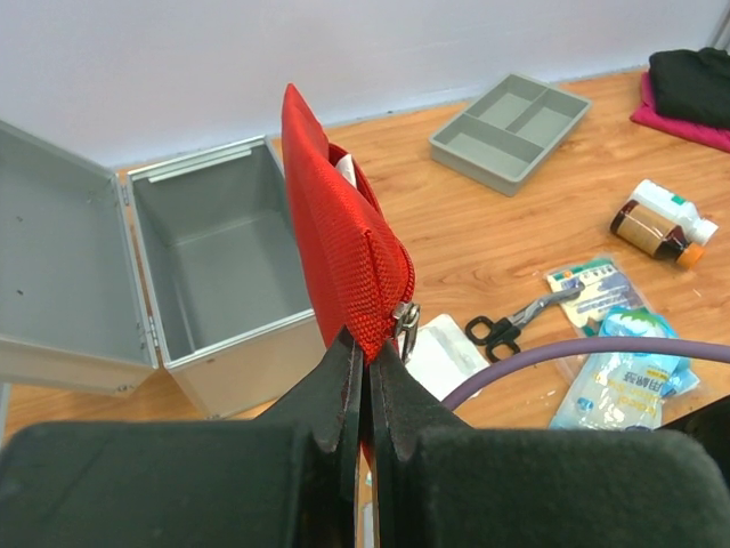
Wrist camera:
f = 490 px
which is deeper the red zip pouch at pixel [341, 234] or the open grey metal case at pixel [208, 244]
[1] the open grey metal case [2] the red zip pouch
[1] the open grey metal case
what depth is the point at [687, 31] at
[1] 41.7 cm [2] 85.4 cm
[2] 85.4 cm
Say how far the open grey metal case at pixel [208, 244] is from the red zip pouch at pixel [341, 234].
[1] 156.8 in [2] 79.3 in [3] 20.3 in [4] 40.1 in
[3] 20.3 in
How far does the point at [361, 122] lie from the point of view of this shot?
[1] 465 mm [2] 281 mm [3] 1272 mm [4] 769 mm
[4] 769 mm
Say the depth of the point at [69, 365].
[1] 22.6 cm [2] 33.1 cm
[2] 33.1 cm
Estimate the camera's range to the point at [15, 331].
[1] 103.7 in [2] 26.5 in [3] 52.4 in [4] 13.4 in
[4] 13.4 in
